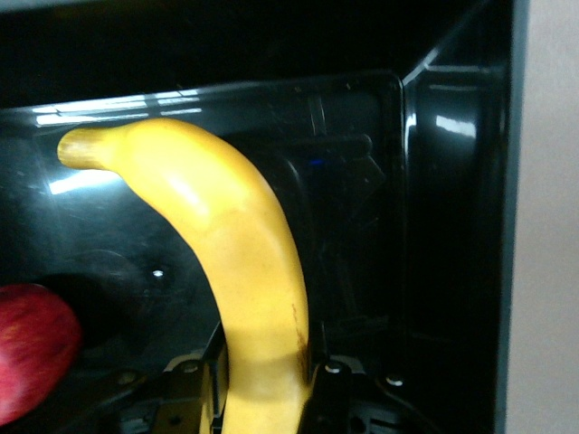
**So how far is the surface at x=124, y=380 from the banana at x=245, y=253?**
Somewhere around 5.4 cm.

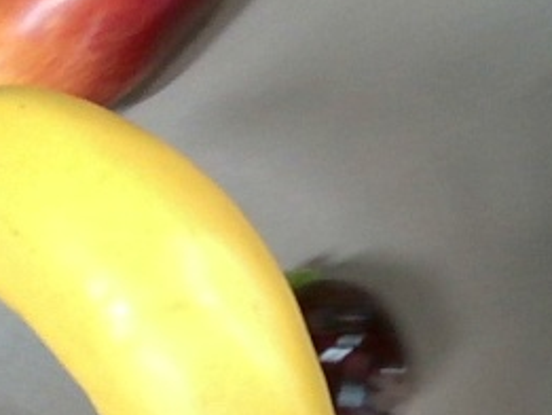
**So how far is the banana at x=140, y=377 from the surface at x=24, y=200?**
Somewhere around 3.1 cm.

